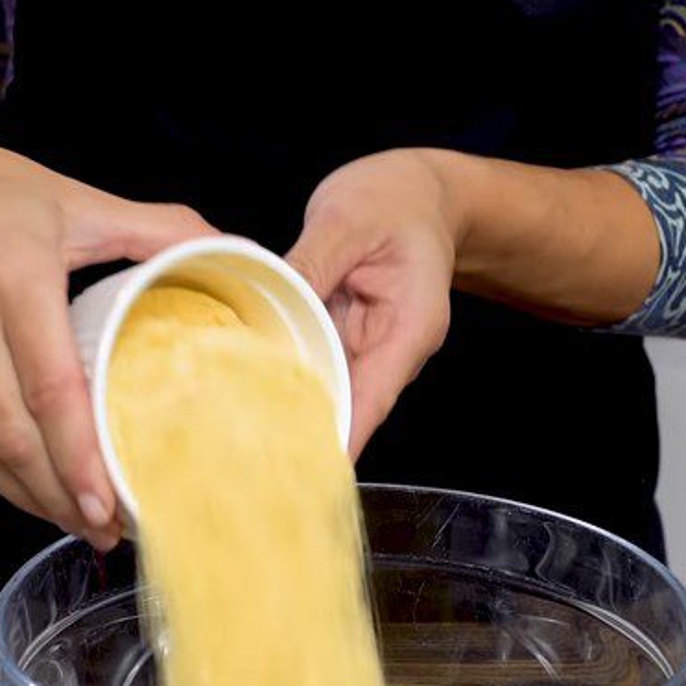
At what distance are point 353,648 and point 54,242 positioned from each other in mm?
240

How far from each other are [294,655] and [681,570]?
136 centimetres

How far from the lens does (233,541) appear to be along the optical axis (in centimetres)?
86

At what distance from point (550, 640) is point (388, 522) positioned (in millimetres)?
118

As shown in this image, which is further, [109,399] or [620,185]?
[620,185]

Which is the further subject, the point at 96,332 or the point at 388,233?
the point at 388,233

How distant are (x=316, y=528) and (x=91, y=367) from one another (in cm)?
14

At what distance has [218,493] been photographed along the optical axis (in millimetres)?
862

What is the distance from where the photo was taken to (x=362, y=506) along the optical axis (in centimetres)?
110

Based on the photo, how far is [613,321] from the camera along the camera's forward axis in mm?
1292

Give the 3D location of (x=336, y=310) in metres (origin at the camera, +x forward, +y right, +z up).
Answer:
(1.02, 0.00, 0.02)

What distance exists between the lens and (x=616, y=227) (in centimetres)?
122

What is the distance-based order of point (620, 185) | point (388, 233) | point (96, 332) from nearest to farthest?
point (96, 332)
point (388, 233)
point (620, 185)

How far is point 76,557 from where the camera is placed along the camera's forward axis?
1030 mm

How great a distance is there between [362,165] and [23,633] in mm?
321

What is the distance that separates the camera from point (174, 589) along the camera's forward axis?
839 millimetres

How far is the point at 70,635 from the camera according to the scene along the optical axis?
1.03m

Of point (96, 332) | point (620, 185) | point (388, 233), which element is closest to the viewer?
point (96, 332)

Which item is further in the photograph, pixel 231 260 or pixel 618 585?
pixel 618 585

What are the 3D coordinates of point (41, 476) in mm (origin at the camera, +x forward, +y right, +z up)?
(843, -139, -61)

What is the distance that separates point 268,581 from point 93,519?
0.31 ft

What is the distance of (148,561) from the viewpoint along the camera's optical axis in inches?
32.8

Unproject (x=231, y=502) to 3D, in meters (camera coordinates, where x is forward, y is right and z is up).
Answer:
(0.86, -0.05, -0.07)
